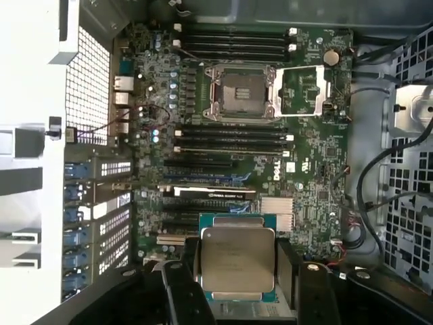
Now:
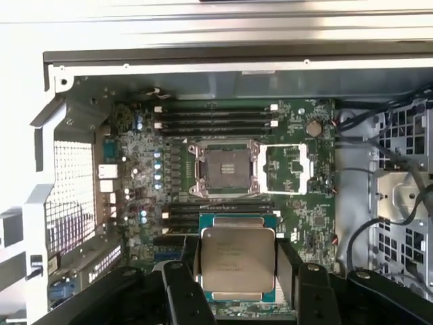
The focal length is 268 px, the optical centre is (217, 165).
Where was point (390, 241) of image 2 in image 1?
[402, 172]
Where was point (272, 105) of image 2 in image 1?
[291, 29]
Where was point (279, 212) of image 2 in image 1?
[292, 136]
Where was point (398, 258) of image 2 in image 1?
[409, 187]
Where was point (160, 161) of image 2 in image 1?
[176, 81]
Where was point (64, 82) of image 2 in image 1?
out of view
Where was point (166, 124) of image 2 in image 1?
[184, 45]
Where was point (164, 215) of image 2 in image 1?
[176, 133]
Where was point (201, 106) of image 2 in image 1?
[221, 29]
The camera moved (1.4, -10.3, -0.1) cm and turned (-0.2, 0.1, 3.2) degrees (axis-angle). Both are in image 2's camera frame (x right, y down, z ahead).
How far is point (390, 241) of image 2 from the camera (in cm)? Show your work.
In image 1: (402, 172)
Lens distortion: small
With the camera's turn undone = (402, 172) rotated by (0.2, -0.1, -3.2) degrees = (401, 161)
Disparity in y = 161 − 241 = -80 px
Pixels from centre = 161 − 165 = -4 px
Depth = (focal length × move down − pixels from centre × move ahead) ÷ disparity = (268 × (-10.3) − (-4) × (-0.1)) ÷ (-80) = (-2760.4 − 0.4) ÷ (-80) = -2760.8 ÷ (-80) = 34.5 cm
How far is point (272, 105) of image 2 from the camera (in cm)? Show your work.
In image 1: (291, 29)
Lens distortion: small
With the camera's turn undone = (291, 29) rotated by (0.2, -0.1, -3.2) degrees = (283, 24)
Disparity in y = 24 − 105 = -81 px
Pixels from centre = 24 − 165 = -141 px
Depth = (focal length × move down − pixels from centre × move ahead) ÷ disparity = (268 × (-10.3) − (-141) × (-0.1)) ÷ (-81) = (-2760.4 − 14.1) ÷ (-81) = -2774.5 ÷ (-81) = 34.3 cm
